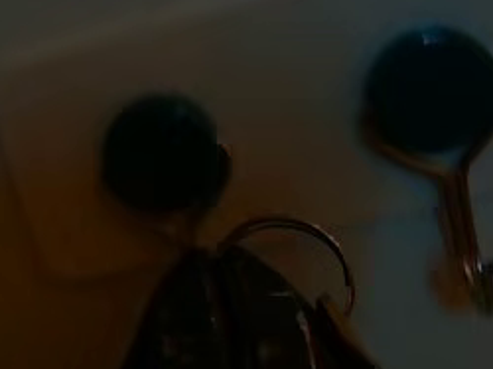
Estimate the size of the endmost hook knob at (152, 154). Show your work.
Actual span ≈ 2.1 cm
Endpoints: (101, 154), (227, 154)
Apparent span = 227 - 101 = 126 px
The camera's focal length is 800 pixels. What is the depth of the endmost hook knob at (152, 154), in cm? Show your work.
Distance = focal length · actual span / apparent span = 800 · 2.1 / 126 = 13.3 cm
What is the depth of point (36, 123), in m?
0.14
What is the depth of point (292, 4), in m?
0.14
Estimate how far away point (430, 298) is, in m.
0.14
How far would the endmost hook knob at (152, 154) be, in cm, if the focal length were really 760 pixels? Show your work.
Distance = focal length · actual span / apparent span = 760 · 2.1 / 126 = 12.7 cm
